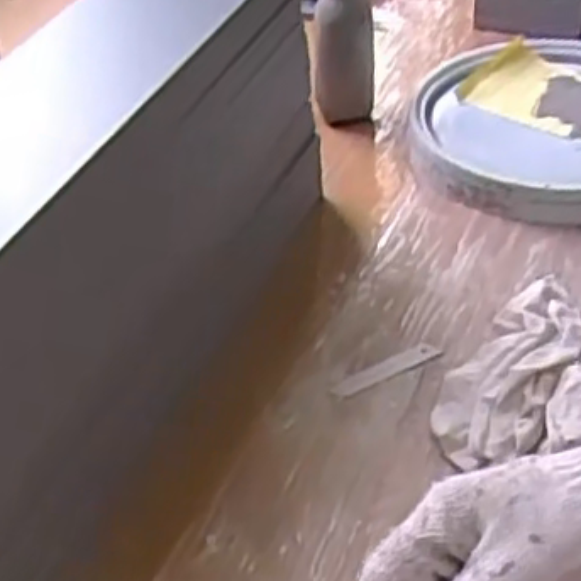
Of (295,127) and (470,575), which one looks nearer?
(470,575)

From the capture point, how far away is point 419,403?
2.711 feet

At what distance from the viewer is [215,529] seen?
0.73 m

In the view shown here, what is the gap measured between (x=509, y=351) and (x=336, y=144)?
1.383 feet

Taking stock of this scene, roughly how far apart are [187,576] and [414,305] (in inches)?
13.44

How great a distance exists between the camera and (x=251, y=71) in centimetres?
84.8

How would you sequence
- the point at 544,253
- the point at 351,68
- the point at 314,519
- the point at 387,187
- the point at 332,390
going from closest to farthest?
1. the point at 314,519
2. the point at 332,390
3. the point at 544,253
4. the point at 387,187
5. the point at 351,68

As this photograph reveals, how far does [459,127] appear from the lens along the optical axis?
1.14 m

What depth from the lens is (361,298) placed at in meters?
0.93

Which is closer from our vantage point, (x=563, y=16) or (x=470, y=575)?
(x=470, y=575)

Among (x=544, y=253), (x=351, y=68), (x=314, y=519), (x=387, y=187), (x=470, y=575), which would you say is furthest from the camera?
(x=351, y=68)

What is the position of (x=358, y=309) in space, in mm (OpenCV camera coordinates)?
(60, 17, 916)

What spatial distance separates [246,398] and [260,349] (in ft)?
0.23

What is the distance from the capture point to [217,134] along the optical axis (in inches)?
33.87

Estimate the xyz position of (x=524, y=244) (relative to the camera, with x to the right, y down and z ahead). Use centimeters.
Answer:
(22.3, -4.3, 99.0)

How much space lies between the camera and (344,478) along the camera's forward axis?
76.7 centimetres

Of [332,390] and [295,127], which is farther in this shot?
[295,127]

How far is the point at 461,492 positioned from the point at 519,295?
1.724 feet

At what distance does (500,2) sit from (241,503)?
824 mm

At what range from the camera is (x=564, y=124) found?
1.13 metres

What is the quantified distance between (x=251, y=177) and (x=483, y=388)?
298 millimetres

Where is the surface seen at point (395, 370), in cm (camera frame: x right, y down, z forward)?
(8.7, 6.6, 85.9)

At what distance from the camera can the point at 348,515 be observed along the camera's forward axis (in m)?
0.72
